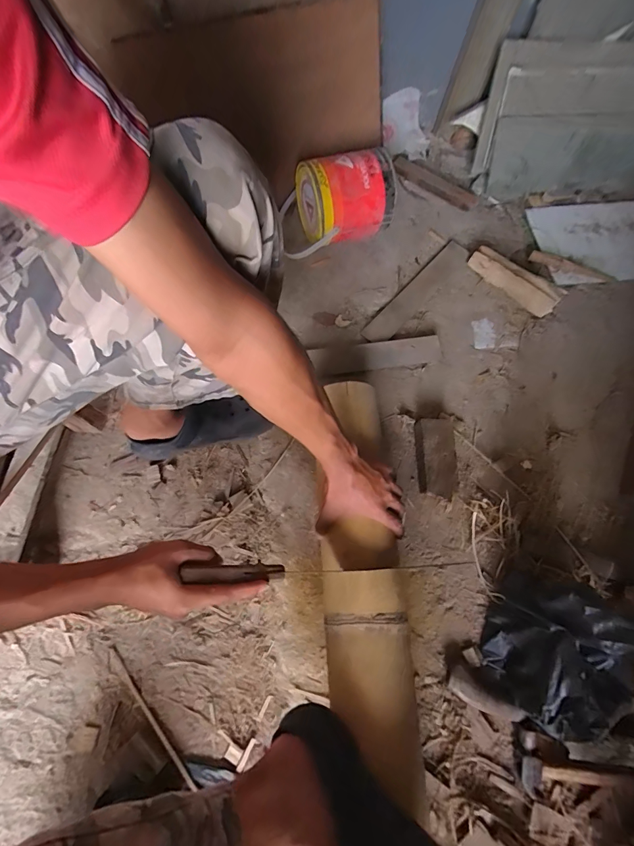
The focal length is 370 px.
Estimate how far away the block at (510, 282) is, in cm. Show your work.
Opposite edges: (473, 253), (555, 307)
Physical size ≈ 20.8 cm
Apparent size = sqrt((555 - 473)^2 + (307 - 253)^2) = 98 px
Depth = focal length * physical size / apparent size = 370 * 20.8 / 98 = 78.5 cm
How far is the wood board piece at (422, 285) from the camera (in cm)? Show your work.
Opposite edges: (369, 341), (463, 247)
Physical size ≈ 28.2 cm
Apparent size = sqrt((463 - 369)^2 + (341 - 247)^2) = 133 px
Depth = focal length * physical size / apparent size = 370 * 28.2 / 133 = 78.5 cm
